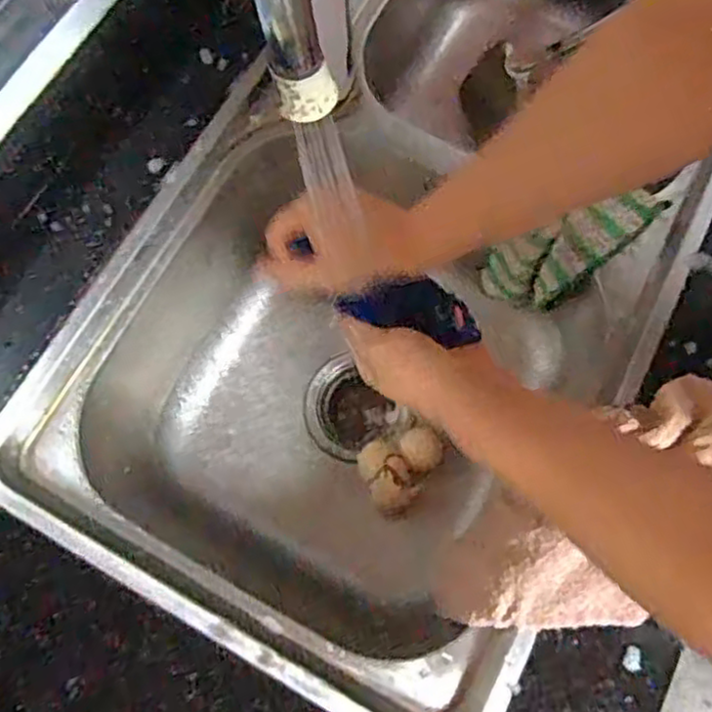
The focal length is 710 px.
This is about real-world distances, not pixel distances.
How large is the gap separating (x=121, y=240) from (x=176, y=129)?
0.10m

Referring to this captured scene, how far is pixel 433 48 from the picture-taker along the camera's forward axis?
2.445 feet

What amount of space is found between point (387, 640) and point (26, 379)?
335mm

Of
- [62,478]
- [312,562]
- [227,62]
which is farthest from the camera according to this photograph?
[312,562]

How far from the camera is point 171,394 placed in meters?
0.69

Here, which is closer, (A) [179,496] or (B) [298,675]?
(B) [298,675]

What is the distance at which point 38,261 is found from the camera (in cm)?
54.7

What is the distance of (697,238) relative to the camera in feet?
1.72

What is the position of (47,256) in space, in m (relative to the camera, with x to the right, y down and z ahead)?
(-0.232, -0.079, 0.549)

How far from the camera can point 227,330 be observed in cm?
71.3

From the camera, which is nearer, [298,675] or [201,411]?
[298,675]

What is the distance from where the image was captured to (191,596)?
494 mm

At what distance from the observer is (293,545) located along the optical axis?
66.1 cm

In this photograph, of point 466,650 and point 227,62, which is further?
point 227,62

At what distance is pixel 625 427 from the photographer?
482 millimetres

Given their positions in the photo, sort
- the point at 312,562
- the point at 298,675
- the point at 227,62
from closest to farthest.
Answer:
the point at 298,675
the point at 227,62
the point at 312,562

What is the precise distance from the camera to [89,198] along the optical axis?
55.5 cm

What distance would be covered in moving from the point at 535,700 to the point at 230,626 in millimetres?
199

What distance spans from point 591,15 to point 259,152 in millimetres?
428

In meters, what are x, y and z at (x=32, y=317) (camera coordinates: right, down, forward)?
(-0.239, -0.032, 0.548)

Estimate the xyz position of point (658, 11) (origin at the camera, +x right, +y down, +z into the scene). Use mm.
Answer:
(150, -172, 328)

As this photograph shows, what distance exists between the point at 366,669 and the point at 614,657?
159 millimetres

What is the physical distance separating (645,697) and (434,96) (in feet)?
1.99
